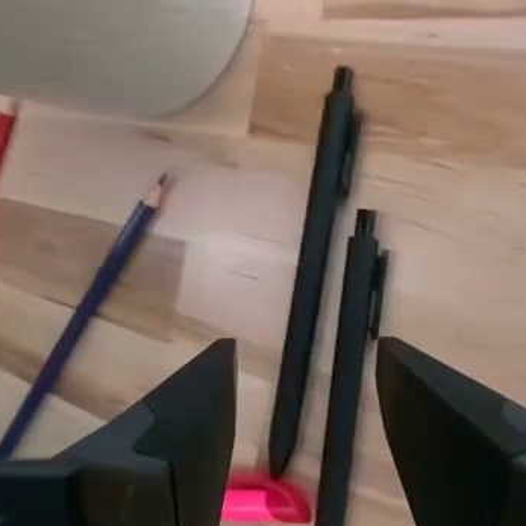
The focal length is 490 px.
Pushing the dark blue pencil at column 134, row 228 over toward the black pen at column 340, row 128: right or left, camera view? Right.
Which way would a fan aimed from the black pen at column 340, row 128 at the dark blue pencil at column 134, row 228 push the air, left or right as seen by the camera? Left.
